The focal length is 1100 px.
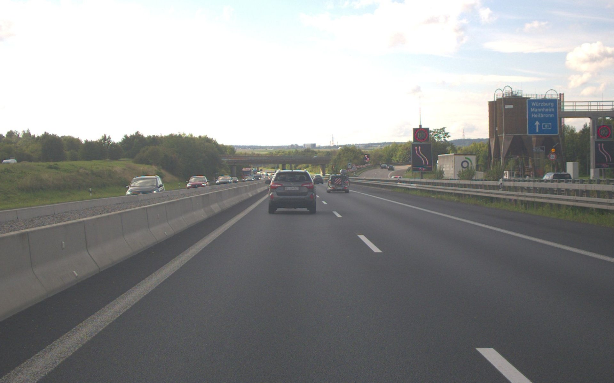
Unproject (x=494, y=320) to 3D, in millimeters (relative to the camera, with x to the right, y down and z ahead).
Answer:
(1998, 1390, 11543)

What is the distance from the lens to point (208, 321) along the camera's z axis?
1134cm

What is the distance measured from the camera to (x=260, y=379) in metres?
8.12

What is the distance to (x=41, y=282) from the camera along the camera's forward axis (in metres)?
12.9

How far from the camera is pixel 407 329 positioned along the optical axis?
1087cm

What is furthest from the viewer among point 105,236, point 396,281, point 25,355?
point 105,236

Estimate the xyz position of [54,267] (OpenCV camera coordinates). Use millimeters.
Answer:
(-3170, 1006, 13874)

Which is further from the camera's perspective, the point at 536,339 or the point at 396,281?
the point at 396,281

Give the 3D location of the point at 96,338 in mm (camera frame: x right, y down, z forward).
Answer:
(-1931, 1390, 10162)

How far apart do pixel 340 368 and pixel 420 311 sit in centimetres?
379

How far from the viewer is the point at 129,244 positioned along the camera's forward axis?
1939 centimetres

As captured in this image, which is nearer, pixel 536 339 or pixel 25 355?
pixel 25 355

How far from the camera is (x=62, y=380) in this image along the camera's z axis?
26.5 ft

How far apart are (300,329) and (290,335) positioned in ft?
1.57

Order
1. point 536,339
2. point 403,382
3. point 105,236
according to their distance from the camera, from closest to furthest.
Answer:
1. point 403,382
2. point 536,339
3. point 105,236

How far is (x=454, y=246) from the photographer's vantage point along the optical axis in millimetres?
22951

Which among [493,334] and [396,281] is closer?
[493,334]

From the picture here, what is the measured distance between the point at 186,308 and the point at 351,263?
6.67m

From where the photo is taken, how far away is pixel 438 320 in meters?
11.6

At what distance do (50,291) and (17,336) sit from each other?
2677mm

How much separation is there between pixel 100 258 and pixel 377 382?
9.43 meters

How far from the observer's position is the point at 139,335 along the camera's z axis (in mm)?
10357

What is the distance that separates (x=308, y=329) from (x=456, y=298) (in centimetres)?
315
